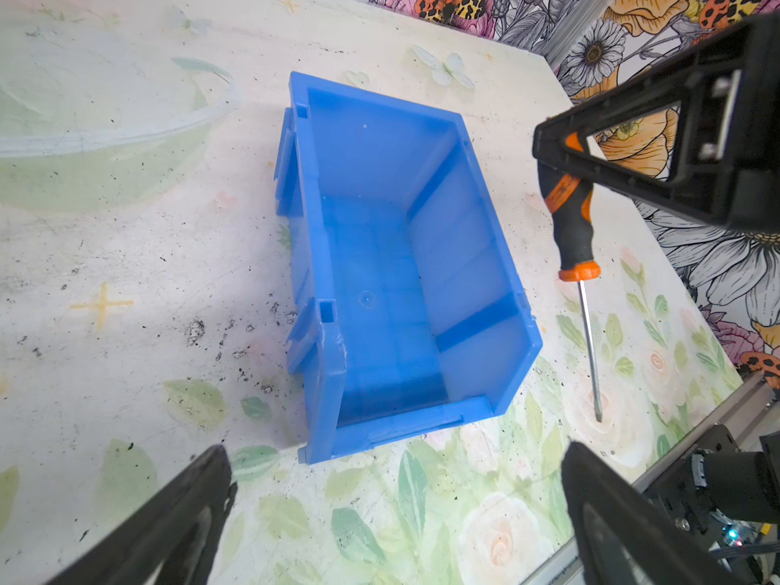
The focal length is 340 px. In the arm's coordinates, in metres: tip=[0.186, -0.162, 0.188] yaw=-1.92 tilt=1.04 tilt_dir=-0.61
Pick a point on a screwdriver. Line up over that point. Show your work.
Screwdriver: at (566, 192)
Going straight down, the gripper lands at: (292, 478)
Error right in the image ≈ 0.086 m
Error up in the image ≈ 0.113 m
Image right, in the arm's axes = (cos(yaw), sin(yaw)) = (cos(-1.92), sin(-1.92)) = (-0.342, -0.940)
Image up, in the arm's axes = (-sin(yaw), cos(yaw)) = (0.940, -0.342)
Move = error right × image right + error up × image up = 0.086 × (-0.342, -0.940) + 0.113 × (0.940, -0.342) = (0.077, -0.119) m
Goal = tip + move = (0.186, -0.162) + (0.077, -0.119) = (0.263, -0.281) m
Distance to move = √(0.077² + (-0.119)²) = 0.142 m
Lined up already (within 0.02 m)? 0.142 ≥ 0.02, so no
